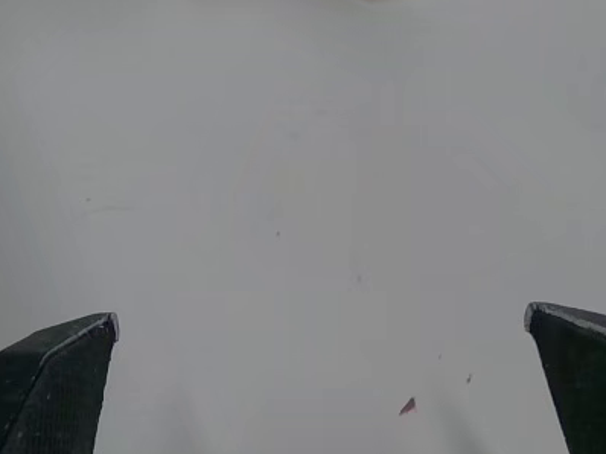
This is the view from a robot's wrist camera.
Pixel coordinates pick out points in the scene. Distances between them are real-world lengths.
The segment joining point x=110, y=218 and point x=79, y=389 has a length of 13.5 centimeters.
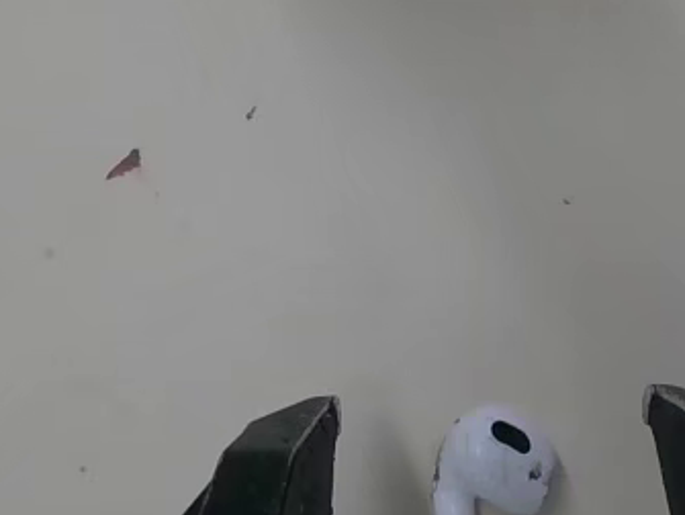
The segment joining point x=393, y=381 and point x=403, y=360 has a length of 0.3 centimeters.
